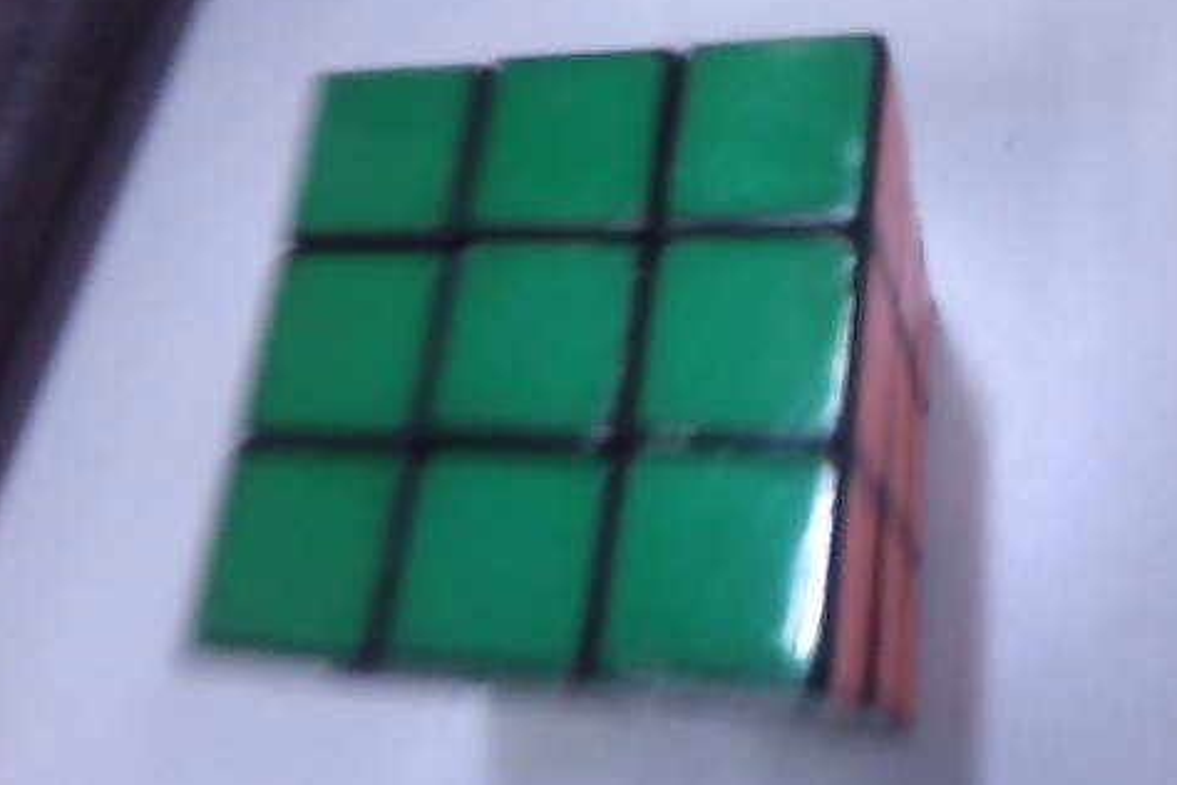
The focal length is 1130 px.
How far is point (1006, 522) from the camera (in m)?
0.139
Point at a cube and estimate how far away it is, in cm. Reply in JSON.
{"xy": [587, 406], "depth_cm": 9.7}
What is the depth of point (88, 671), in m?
0.171
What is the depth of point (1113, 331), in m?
0.143
